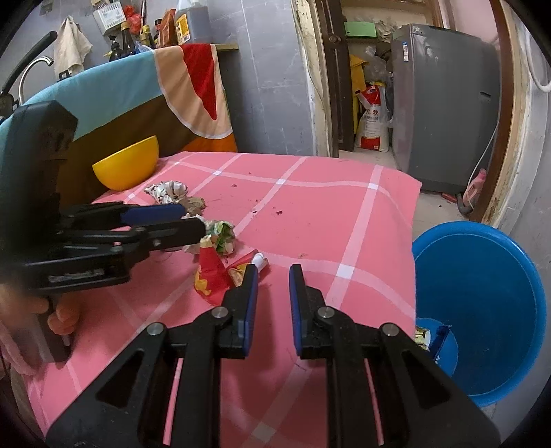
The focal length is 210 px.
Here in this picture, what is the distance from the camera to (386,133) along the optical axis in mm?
1255

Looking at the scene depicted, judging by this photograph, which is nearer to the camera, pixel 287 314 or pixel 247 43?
pixel 287 314

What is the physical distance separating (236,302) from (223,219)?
133mm

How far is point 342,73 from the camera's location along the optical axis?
1054 mm

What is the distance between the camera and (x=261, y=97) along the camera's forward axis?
0.605 m

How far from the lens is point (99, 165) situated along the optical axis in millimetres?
252

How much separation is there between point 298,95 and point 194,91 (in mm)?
307

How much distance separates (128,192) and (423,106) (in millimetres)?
1055

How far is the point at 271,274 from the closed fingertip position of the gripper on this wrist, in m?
0.012

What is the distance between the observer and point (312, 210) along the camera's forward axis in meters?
0.186

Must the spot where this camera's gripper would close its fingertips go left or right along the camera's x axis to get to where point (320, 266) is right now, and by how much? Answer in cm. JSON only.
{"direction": "right", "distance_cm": 3.0}

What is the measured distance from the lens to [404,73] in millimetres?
689

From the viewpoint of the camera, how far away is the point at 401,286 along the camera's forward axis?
0.116 metres

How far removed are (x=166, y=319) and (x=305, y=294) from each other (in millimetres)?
101

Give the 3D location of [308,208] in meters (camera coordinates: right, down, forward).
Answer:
(0.033, -0.009, 0.189)

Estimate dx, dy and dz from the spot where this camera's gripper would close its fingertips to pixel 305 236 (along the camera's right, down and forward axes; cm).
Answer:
(2.5, -2.3, 3.2)

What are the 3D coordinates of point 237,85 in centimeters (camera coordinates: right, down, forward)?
(-11.6, -44.6, 60.1)

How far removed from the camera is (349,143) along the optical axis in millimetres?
1359

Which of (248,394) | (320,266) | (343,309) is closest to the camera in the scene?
(248,394)

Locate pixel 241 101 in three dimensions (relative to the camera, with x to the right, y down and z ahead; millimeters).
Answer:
(-103, -401, 636)

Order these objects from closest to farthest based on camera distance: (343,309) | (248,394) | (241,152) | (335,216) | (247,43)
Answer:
1. (248,394)
2. (343,309)
3. (335,216)
4. (247,43)
5. (241,152)

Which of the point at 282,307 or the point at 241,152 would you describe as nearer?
the point at 282,307

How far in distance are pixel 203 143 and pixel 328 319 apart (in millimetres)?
544

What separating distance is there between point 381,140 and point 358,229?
145.8 centimetres

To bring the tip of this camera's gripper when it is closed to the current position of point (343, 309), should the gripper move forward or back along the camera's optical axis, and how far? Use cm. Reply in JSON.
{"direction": "back", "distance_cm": 2.7}

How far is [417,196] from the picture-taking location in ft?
0.646

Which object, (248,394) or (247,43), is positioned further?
(247,43)
